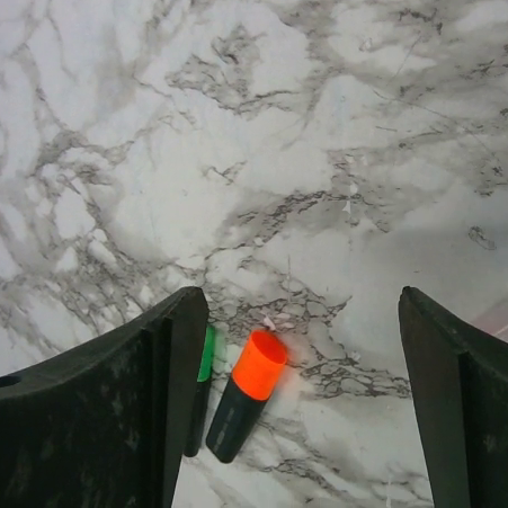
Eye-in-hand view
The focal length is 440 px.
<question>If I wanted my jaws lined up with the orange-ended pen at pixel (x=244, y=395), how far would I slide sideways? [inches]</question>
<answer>Probably 1.4 inches to the left.</answer>
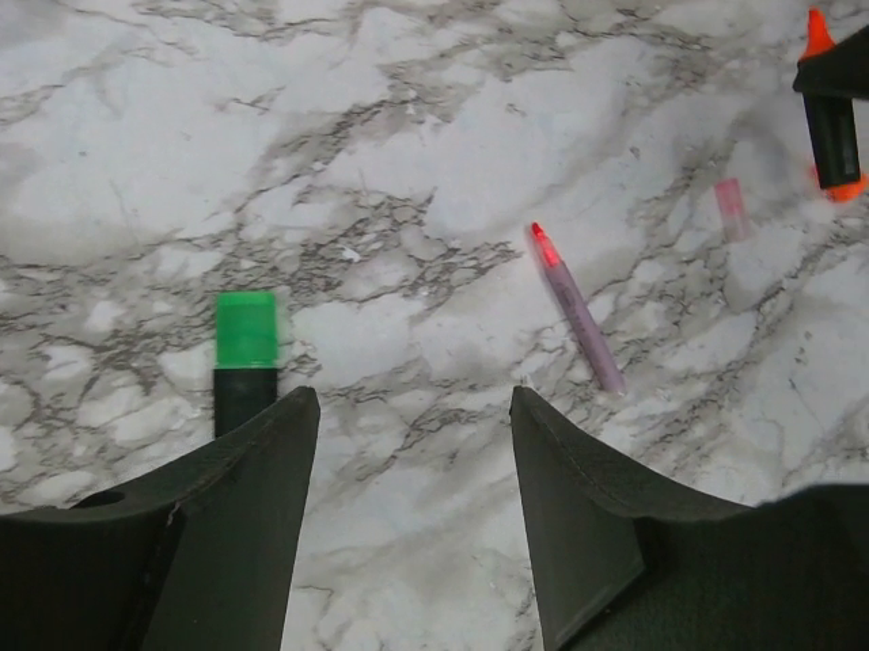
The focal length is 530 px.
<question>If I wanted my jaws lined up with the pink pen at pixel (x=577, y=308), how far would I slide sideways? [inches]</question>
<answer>Probably 3.2 inches to the right.</answer>
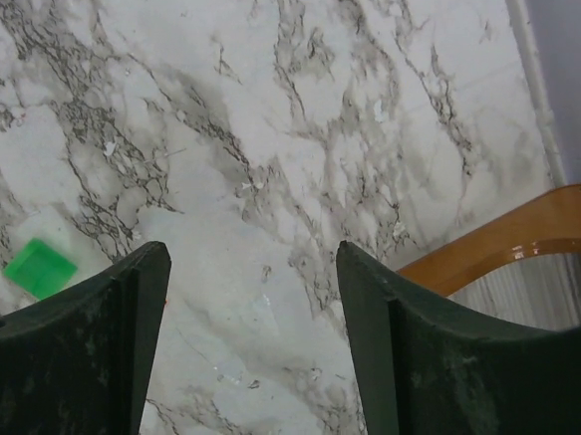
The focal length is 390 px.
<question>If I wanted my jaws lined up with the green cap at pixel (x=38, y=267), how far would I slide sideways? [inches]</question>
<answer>Probably 4.8 inches to the left.</answer>
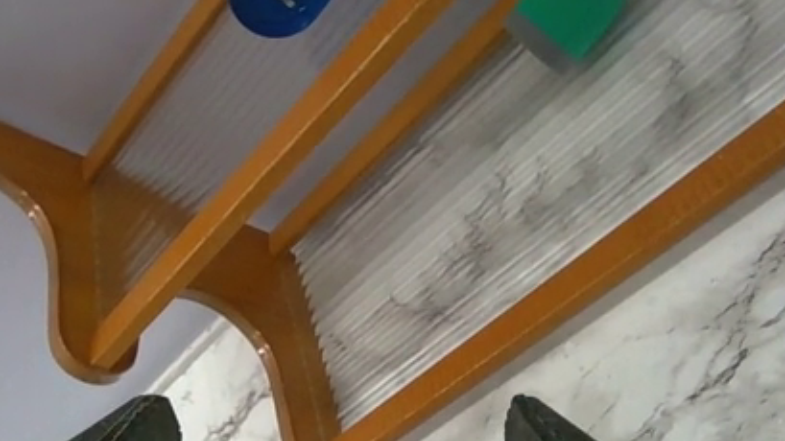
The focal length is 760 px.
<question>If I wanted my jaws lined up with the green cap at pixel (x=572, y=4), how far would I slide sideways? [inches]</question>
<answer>Probably 4.2 inches to the right.</answer>
